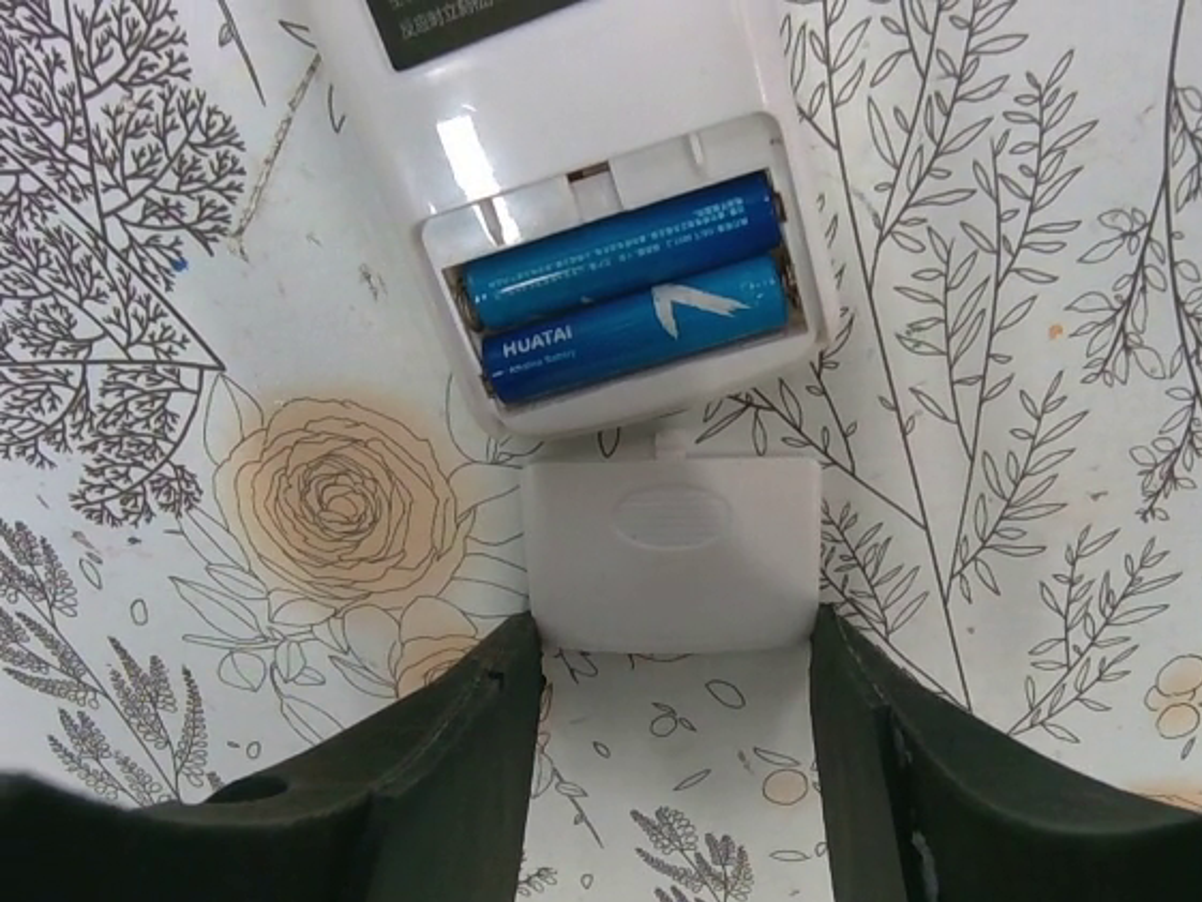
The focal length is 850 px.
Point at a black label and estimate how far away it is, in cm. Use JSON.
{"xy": [421, 31], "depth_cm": 9.6}
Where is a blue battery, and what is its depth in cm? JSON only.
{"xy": [716, 226], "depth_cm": 10.9}
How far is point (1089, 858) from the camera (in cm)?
4.6
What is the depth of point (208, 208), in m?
0.122
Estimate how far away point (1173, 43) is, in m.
0.111
